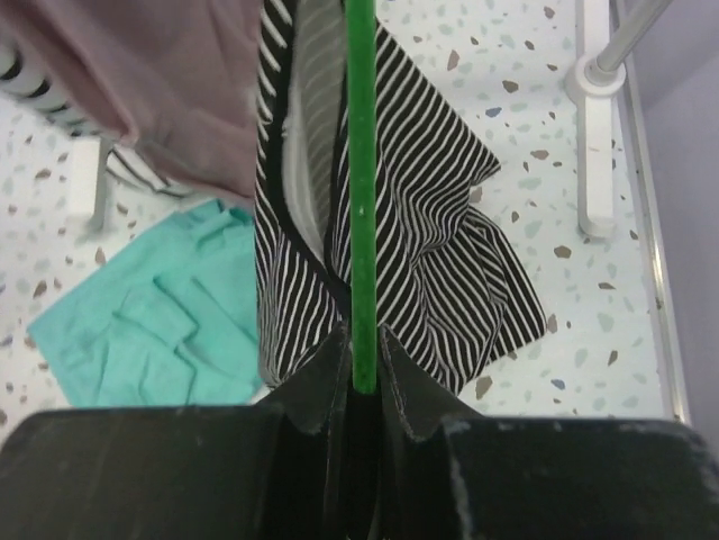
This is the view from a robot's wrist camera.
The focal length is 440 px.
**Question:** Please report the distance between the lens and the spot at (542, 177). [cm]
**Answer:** Roughly 49.9 centimetres.

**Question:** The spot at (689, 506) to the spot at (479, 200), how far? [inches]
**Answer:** About 19.2 inches apart.

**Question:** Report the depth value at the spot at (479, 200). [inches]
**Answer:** I'd say 19.5 inches.

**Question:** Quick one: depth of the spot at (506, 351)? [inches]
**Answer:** Depth: 18.4 inches.

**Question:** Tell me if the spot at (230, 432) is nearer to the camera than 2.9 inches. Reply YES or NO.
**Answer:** YES

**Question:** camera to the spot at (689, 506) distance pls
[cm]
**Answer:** That's 2.9 centimetres.

